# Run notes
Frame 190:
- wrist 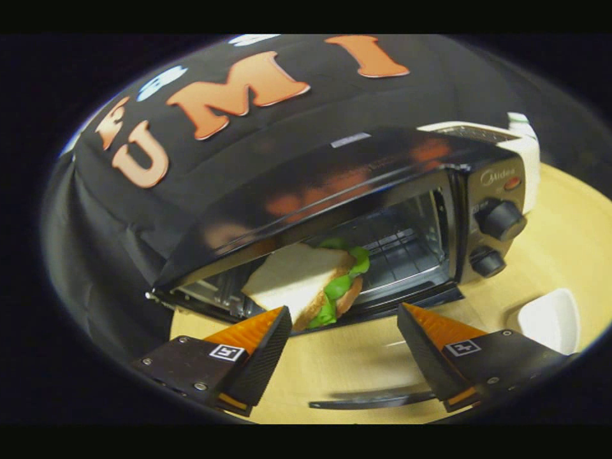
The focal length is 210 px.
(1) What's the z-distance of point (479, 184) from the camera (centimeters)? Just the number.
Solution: 9.2
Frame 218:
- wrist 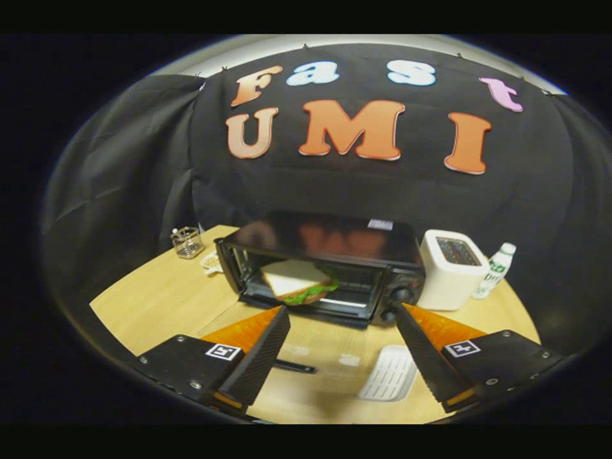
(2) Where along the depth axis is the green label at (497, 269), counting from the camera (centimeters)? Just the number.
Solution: 31.5
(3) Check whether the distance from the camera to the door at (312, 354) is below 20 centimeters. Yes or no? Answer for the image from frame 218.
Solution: No
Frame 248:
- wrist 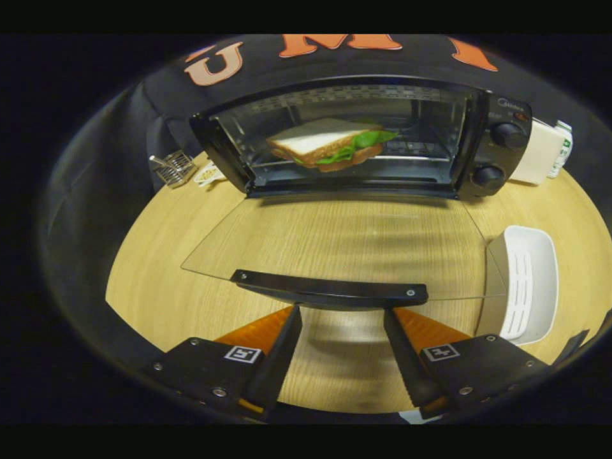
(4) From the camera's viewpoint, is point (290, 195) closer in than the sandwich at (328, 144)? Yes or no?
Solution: No
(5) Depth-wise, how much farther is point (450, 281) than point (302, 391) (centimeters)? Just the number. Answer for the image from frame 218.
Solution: 7.0
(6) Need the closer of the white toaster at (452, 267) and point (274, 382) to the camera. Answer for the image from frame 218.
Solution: point (274, 382)
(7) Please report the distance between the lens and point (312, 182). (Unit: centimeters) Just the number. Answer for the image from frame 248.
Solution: 29.6
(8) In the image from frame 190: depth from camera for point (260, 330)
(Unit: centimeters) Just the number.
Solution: 10.9
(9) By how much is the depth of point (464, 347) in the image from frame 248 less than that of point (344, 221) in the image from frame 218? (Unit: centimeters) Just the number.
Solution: 41.0
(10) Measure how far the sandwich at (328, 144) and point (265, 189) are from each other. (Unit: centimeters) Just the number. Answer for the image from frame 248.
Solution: 14.3
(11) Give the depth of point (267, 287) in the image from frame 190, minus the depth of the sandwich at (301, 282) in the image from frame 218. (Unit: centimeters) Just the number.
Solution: -14.1
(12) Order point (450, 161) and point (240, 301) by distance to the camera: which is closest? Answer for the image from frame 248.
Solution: point (450, 161)
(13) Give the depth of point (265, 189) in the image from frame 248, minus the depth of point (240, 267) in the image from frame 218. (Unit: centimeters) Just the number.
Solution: -10.3
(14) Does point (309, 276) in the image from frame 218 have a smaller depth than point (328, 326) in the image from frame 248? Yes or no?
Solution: No
